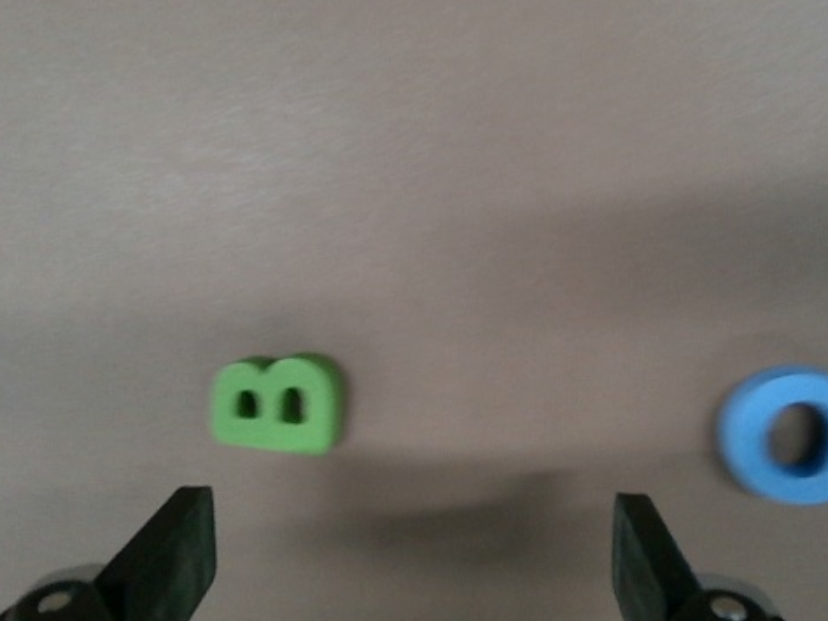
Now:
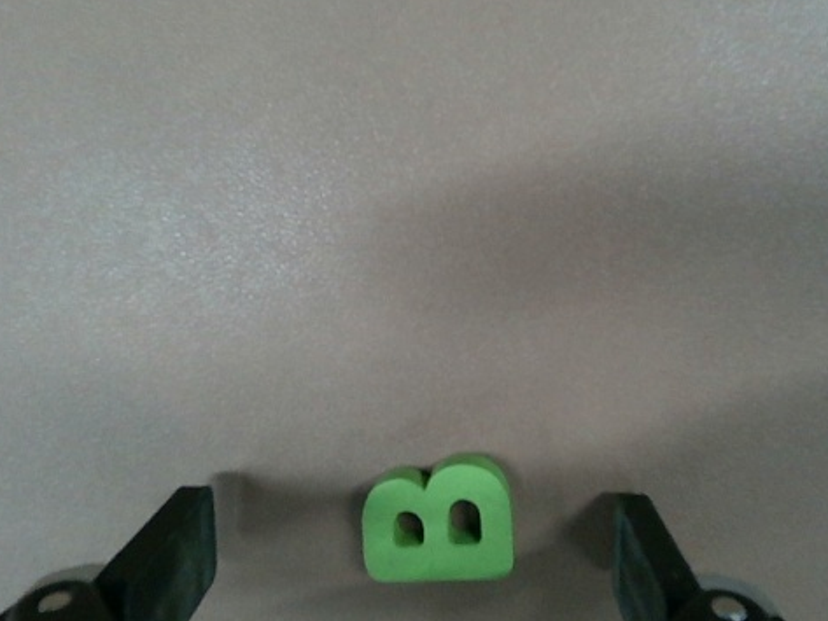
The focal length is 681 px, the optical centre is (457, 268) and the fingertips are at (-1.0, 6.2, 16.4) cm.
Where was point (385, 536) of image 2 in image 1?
[228, 407]
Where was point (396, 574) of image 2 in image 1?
[234, 439]
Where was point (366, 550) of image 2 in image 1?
[212, 416]
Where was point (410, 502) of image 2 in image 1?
[251, 382]
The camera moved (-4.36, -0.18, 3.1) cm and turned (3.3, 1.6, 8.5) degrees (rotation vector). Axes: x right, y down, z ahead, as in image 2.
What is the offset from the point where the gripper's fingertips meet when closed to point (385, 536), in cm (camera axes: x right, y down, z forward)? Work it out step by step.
Same point in image 1: (228, 407)
Lens distortion: small
Corrected for the turn = (228, 407) rotated by (-3.3, -1.6, -8.5) degrees = (230, 485)
Disparity in x = 230 - 385 = -155 px
Pixels from centre = 230 - 457 = -227 px
Depth = (focal length * move right - pixels from centre * move ahead) / disparity = (681 * (-4.36) - (-227) * 3.1) / (-155) = (-2969.16 - (-703.7)) / (-155) = -2265.46 / (-155) = 14.6 cm
Right of the camera = (x - centre x) * depth / focal length = (385 - 457) * 14.6 / 681 = -1.5 cm
Down from the camera = (y - centre y) * depth / focal length = (536 - 268) * 14.6 / 681 = 5.7 cm
Offset = (right, down, depth) - fingertips = (-1.5, 5.7, 14.6) - (-1.0, 6.2, 16.4) = (-0.5, -0.5, -1.8) cm
Between the fingers? yes
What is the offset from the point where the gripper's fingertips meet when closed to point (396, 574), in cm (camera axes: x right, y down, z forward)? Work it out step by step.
Same point in image 1: (234, 439)
Lens distortion: small
Corrected for the turn = (234, 439) rotated by (-3.3, -1.6, -8.5) degrees = (240, 517)
Disparity in x = 240 - 396 = -156 px
Pixels from centre = 240 - 457 = -217 px
Depth = (focal length * move right - pixels from centre * move ahead) / disparity = (681 * (-4.36) - (-217) * 3.1) / (-156) = (-2969.16 - (-672.7)) / (-156) = -2296.46 / (-156) = 14.7 cm
Right of the camera = (x - centre x) * depth / focal length = (396 - 457) * 14.7 / 681 = -1.3 cm
Down from the camera = (y - centre y) * depth / focal length = (574 - 268) * 14.7 / 681 = 6.6 cm
Offset = (right, down, depth) - fingertips = (-1.3, 6.6, 14.7) - (-1.0, 6.2, 16.4) = (-0.3, 0.4, -1.7) cm
Between the fingers? yes
